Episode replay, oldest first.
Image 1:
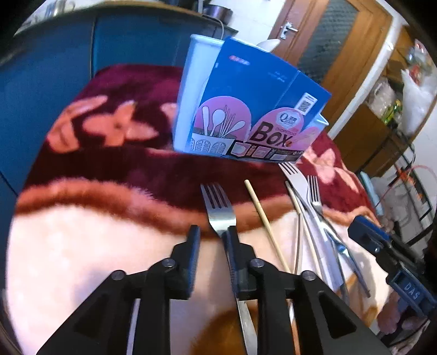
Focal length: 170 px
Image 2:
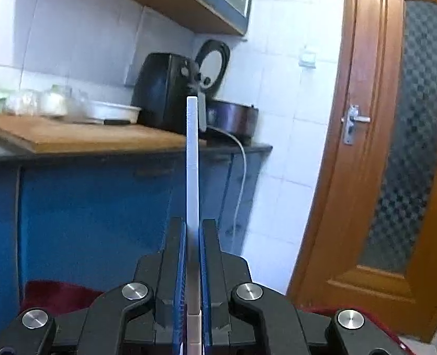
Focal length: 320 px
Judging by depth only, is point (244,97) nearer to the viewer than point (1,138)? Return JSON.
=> {"value": false}
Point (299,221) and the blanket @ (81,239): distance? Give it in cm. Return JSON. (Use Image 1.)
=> {"value_cm": 19.9}
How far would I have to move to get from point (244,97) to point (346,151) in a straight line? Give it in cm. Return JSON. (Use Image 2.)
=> {"value_cm": 57.3}
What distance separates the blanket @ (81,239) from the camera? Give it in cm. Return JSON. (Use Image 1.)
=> {"value_cm": 9.2}
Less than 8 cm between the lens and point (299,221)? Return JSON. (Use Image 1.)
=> {"value": false}
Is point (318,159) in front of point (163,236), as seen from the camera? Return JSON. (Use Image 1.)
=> {"value": false}
